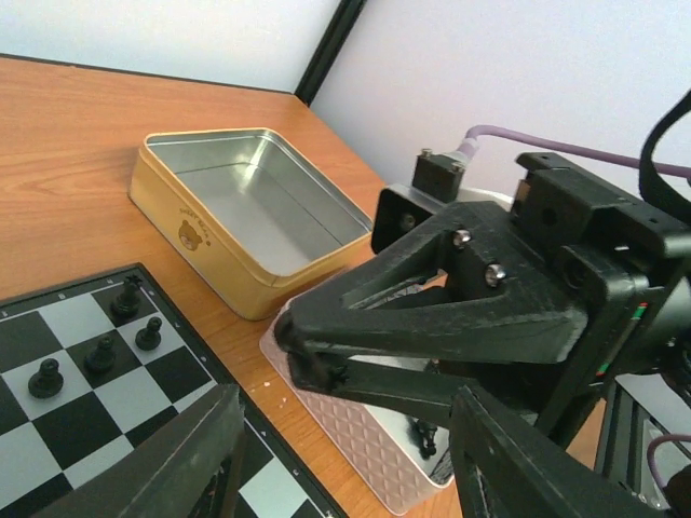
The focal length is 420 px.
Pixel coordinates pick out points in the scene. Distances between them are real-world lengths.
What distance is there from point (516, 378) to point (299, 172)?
1.297ft

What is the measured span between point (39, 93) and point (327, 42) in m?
0.503

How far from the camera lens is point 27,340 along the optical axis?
0.239 meters

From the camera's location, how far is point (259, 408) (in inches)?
11.24

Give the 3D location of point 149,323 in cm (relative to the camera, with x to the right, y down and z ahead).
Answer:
(-12.0, 3.9, 26.2)

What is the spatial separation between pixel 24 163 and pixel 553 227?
399mm

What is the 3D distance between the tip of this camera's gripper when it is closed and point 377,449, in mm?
218

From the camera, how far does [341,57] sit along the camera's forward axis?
2.579 feet

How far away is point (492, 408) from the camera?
81 mm

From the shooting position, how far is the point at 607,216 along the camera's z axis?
0.391 feet

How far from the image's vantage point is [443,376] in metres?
0.138

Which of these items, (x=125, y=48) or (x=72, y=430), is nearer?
(x=72, y=430)

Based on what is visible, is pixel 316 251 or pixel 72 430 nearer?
pixel 72 430

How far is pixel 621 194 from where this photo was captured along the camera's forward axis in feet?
0.406

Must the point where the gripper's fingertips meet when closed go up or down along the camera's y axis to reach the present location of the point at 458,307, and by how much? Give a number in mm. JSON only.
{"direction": "up", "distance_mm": 22}

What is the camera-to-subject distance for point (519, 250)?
5.28 inches

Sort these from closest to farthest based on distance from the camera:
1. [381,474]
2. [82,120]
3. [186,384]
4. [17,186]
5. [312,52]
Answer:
[186,384] < [381,474] < [17,186] < [82,120] < [312,52]

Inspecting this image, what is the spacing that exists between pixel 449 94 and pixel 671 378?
2.045 ft

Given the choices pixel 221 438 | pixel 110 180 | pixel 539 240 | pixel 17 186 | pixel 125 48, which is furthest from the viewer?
pixel 125 48

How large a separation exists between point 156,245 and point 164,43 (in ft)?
1.209

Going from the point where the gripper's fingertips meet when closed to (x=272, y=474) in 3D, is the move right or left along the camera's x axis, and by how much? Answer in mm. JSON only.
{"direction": "left", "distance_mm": 44}

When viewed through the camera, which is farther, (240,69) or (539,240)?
(240,69)

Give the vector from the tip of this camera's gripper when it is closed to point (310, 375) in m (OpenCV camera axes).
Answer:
(-0.011, 0.000, 0.034)

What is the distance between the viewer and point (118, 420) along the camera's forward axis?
0.768 feet

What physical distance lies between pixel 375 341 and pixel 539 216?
69mm

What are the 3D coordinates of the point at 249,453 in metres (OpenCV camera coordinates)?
(-0.057, 0.120, 0.260)

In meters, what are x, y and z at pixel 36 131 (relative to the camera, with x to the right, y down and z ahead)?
(-0.277, -0.117, 0.378)
